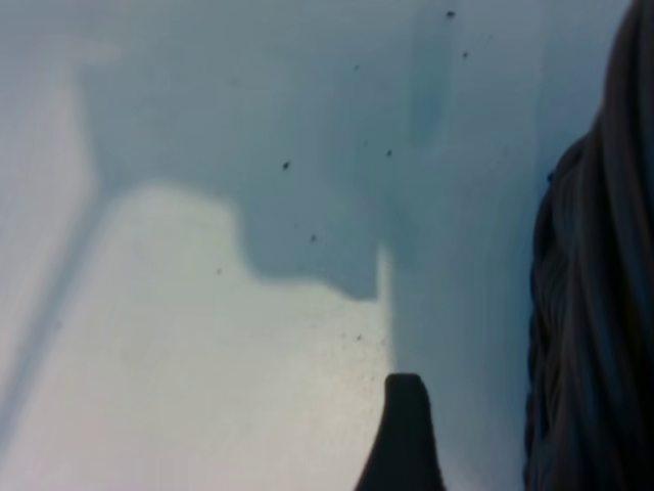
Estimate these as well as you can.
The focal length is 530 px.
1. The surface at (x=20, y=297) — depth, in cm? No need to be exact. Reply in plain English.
The z-distance from the camera to the surface at (x=20, y=297) is 16 cm.
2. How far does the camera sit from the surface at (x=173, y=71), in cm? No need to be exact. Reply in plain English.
In camera coordinates, the surface at (x=173, y=71) has a depth of 14 cm.
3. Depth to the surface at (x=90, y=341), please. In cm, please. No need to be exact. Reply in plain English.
The surface at (x=90, y=341) is at a depth of 16 cm.
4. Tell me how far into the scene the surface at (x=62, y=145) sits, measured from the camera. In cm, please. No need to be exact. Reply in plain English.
Relative to the camera, the surface at (x=62, y=145) sits at a depth of 15 cm.
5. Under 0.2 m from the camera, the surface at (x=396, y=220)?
yes
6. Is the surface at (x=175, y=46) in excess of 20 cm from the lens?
no
